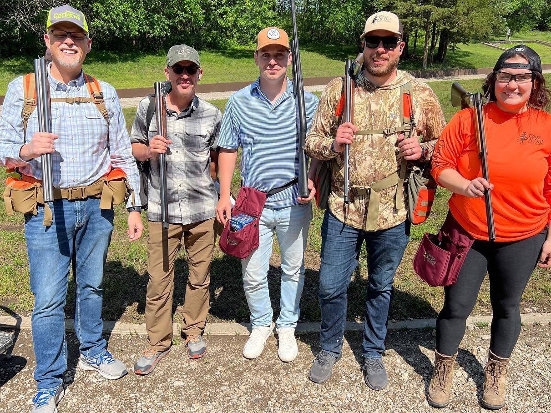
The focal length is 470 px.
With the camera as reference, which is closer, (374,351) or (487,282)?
(374,351)

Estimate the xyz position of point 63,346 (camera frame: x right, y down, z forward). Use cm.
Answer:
(-146, 96, 331)

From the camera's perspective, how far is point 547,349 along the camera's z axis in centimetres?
388

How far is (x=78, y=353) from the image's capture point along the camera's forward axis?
156 inches

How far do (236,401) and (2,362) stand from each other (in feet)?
6.40

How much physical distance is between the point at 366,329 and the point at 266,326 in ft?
2.83

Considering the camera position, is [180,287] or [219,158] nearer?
[219,158]

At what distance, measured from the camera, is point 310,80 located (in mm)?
22986

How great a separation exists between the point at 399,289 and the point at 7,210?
3600 mm

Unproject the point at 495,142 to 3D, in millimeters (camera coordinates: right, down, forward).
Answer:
(1330, -386, 2822)

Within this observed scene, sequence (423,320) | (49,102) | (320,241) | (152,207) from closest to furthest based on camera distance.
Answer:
(49,102) < (152,207) < (423,320) < (320,241)

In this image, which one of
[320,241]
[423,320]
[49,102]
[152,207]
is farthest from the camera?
[320,241]

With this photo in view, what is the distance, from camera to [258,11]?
35507 mm

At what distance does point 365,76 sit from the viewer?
3118 millimetres

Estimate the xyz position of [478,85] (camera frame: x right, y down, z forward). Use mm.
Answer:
(9110, -5421, 20921)

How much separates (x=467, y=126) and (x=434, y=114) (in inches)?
11.2

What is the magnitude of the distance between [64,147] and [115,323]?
1964 millimetres

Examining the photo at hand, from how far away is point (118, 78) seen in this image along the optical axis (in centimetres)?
2488

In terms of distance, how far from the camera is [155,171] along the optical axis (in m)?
3.53

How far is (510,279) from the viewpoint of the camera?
2.98m

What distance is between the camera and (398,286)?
494 centimetres

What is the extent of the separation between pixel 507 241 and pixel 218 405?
222 cm
